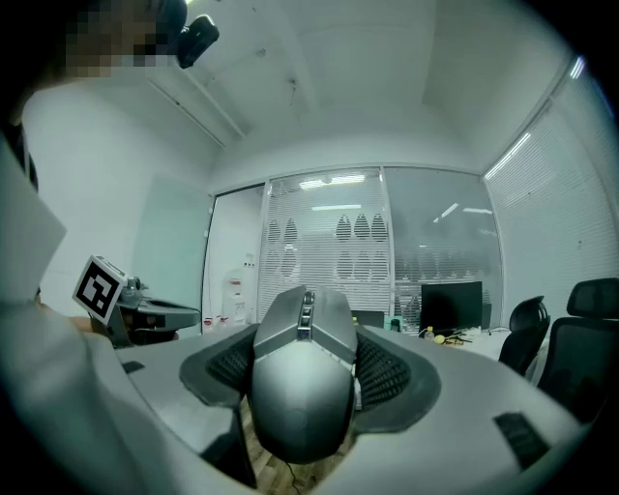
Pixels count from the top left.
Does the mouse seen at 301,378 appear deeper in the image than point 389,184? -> No
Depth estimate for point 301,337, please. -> From where the picture was taken, point 301,337 is about 0.3 feet away.
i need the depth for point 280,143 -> The camera is separated from point 280,143 by 5.4 feet.
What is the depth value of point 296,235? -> Relative to the camera, point 296,235 sits at a depth of 4.7 feet.
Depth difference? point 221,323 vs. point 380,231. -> With point 380,231 set to zero depth, point 221,323 sits at 1.5 feet.
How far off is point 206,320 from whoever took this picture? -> The z-distance from the camera to point 206,320 is 5.4 feet.
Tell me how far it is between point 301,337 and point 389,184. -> Measured point to point, point 301,337 and point 389,184 are 5.0 feet apart.
